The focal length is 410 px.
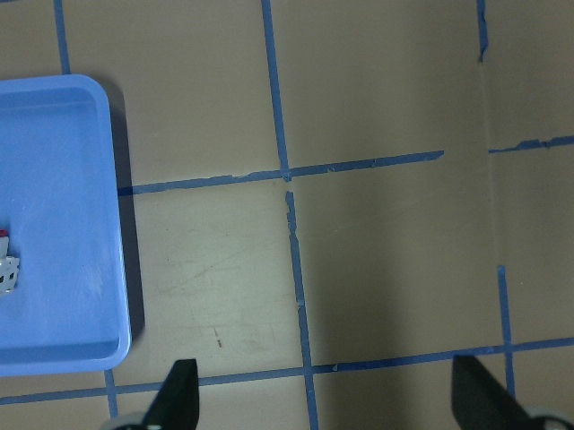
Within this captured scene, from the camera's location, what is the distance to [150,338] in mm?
501

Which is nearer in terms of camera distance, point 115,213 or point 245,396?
point 115,213

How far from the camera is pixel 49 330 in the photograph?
49.8 cm

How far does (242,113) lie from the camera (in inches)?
19.02

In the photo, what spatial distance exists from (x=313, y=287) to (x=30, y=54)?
431 millimetres

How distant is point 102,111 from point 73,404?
35.7cm

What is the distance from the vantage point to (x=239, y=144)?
19.12 inches

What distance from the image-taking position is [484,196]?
1.596 ft

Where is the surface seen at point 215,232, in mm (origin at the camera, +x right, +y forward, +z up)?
(-89, 492, -22)

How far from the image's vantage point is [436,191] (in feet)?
1.596

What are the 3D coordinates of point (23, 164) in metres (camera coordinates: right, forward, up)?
(-0.315, 0.487, 0.059)

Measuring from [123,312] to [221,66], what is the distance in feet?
0.997

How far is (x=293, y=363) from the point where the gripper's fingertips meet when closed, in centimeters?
36.2

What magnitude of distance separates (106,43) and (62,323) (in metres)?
0.337

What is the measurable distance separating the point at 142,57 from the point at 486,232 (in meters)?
0.452

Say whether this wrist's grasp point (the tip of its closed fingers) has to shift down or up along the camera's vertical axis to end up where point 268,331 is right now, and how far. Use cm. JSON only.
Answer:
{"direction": "down", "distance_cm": 8.2}

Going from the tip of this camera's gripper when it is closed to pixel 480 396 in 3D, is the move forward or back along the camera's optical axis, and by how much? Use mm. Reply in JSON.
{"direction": "back", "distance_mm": 37}

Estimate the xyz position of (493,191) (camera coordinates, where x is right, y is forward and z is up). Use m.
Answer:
(0.238, 0.486, 0.027)

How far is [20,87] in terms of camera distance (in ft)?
1.516

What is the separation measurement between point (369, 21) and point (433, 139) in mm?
154

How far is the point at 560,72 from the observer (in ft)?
1.563

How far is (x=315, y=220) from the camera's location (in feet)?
1.608

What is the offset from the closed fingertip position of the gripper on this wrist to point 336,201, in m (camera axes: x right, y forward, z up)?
(0.042, 0.328, 0.074)
